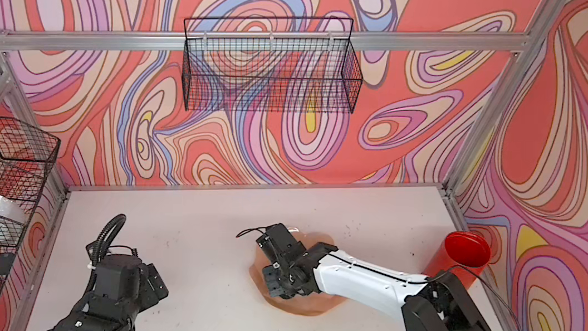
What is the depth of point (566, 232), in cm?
83.6
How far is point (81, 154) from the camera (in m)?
1.181
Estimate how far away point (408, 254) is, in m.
1.079
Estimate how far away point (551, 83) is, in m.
0.882
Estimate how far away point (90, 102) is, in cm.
105.6
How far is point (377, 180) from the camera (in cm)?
127.9
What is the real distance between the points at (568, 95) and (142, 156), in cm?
102.1
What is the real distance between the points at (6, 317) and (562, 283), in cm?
124.3
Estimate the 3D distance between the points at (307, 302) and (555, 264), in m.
0.530
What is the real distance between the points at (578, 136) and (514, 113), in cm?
22.9
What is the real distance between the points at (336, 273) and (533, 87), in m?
0.736
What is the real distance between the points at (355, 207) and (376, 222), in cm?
8.4
